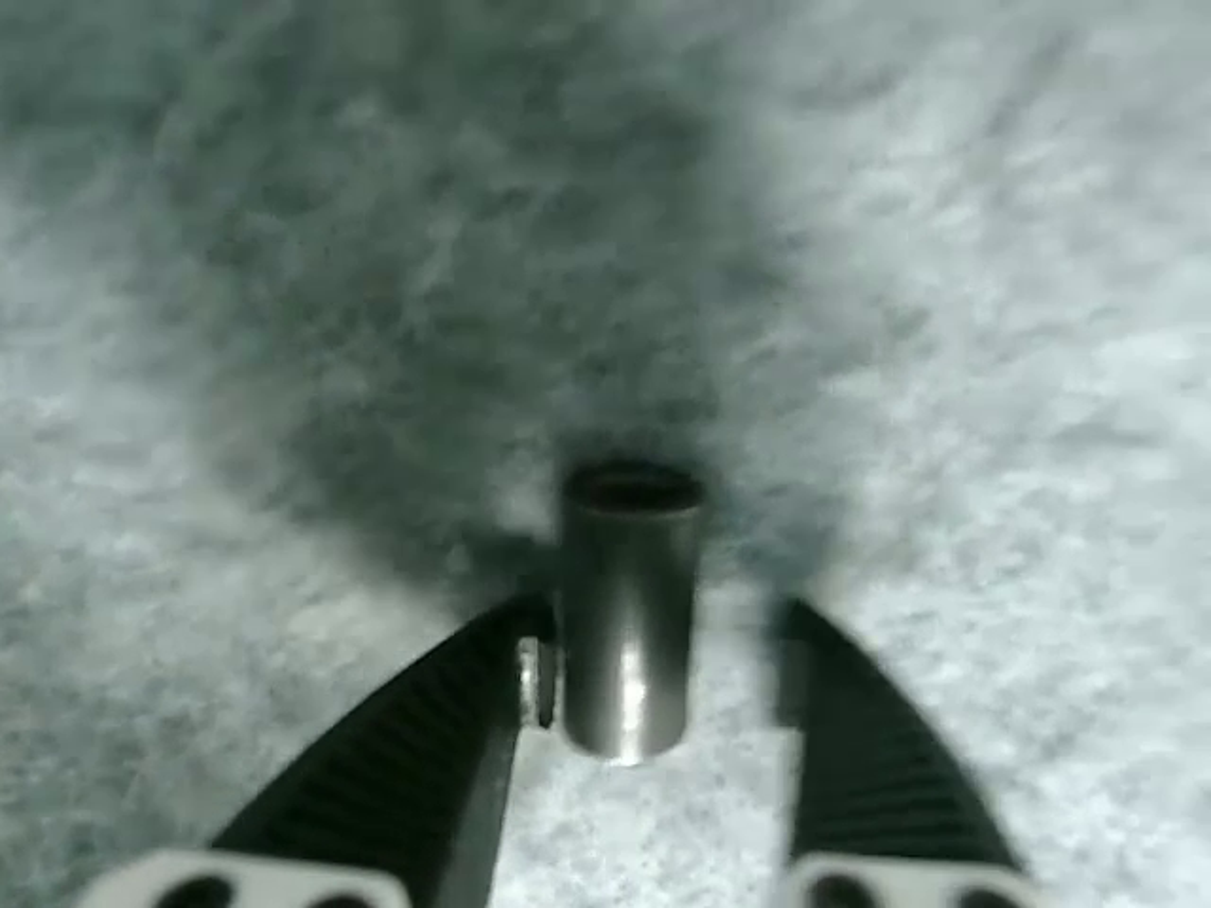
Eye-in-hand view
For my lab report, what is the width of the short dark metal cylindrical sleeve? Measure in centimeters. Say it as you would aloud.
two centimetres
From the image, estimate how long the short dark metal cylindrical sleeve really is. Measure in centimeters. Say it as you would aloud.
four centimetres
